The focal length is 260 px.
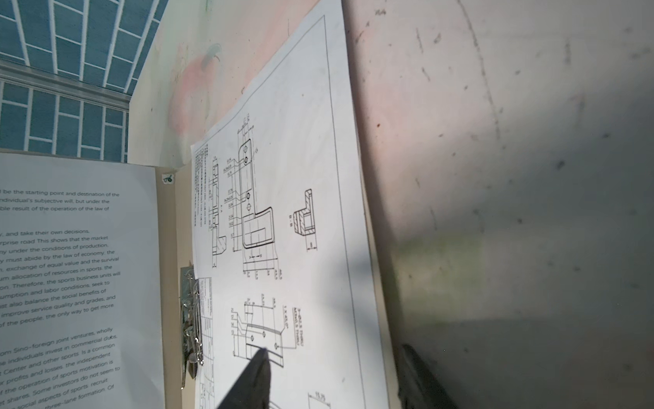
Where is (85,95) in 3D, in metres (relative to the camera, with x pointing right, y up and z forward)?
(-0.587, 0.247, 0.644)

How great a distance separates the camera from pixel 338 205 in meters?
0.12

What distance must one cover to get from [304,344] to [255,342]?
4.9 centimetres

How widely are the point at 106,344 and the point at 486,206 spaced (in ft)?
0.98

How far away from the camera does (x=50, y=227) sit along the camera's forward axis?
0.21 meters

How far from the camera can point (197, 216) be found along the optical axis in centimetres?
24.8

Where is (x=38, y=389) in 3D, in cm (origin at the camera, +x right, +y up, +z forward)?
(-21.8, -13.0, 19.5)

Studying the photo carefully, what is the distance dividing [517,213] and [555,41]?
1.74 inches

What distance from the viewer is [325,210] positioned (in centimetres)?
12.7

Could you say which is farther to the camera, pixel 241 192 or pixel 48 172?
pixel 48 172

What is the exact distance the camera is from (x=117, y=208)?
9.44 inches

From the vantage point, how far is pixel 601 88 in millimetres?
63

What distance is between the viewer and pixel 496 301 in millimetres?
75

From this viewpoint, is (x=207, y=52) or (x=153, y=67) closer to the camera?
(x=207, y=52)

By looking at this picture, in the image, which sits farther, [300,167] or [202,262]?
[202,262]

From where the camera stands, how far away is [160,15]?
47.2 cm

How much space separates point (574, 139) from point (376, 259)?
0.07 meters

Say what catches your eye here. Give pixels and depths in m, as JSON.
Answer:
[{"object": "beige folder", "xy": [172, 229], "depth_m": 0.264}, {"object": "text file", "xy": [53, 282], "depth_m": 0.209}]
